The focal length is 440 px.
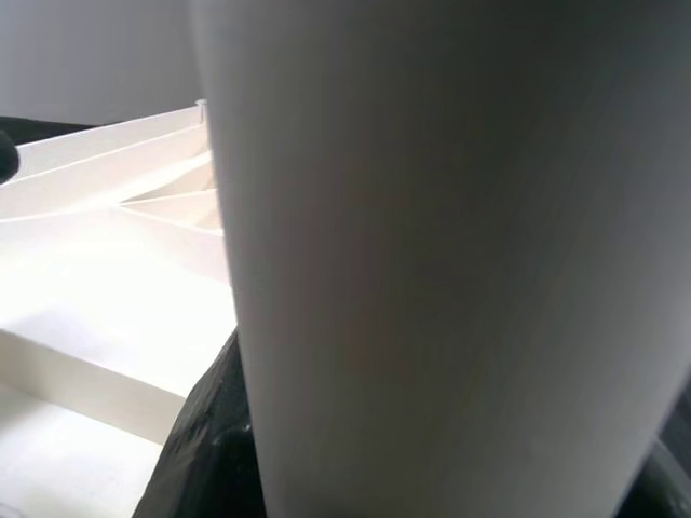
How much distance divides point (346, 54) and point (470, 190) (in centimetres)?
2.0

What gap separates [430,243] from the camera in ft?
0.17

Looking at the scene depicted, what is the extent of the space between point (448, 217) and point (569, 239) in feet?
0.05

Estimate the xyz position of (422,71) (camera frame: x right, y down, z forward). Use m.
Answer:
(0.008, -0.019, 0.045)

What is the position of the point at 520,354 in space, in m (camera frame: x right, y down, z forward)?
(0.022, 0.013, 0.055)

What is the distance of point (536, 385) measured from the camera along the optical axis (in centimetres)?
5.7

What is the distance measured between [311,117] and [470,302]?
2.9 cm

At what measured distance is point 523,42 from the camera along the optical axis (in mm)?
42

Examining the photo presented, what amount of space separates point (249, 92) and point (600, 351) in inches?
2.15

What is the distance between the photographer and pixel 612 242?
0.166ft

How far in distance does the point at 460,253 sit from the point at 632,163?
0.81 inches

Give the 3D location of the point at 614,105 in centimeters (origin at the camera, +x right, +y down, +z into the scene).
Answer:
(2.8, -1.5, 4.5)

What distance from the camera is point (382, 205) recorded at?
5.0 cm

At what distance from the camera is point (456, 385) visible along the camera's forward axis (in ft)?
0.19

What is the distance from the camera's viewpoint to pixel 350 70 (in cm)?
4.6

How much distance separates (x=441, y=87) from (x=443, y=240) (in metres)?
0.02

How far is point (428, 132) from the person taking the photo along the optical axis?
4.7 cm

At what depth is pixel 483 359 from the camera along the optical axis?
0.183ft
